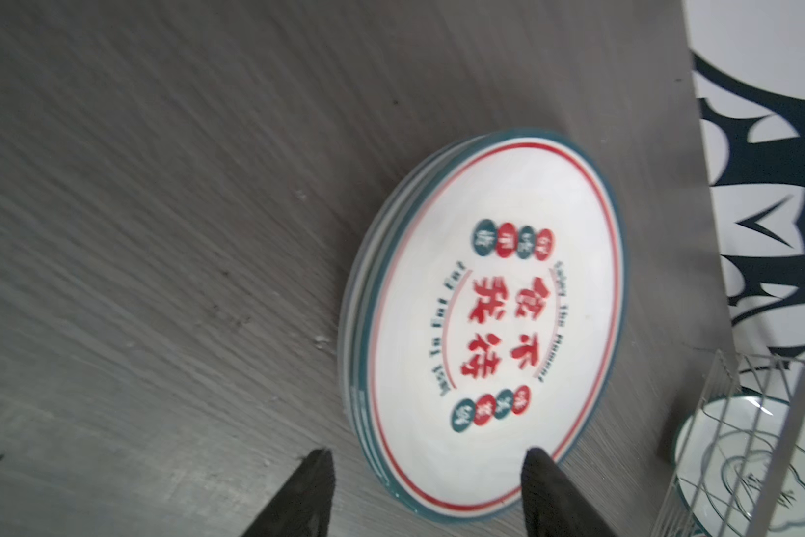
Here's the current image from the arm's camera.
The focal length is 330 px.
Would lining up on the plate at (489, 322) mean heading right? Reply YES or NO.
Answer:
YES
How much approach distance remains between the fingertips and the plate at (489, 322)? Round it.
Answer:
Close to 10 cm.
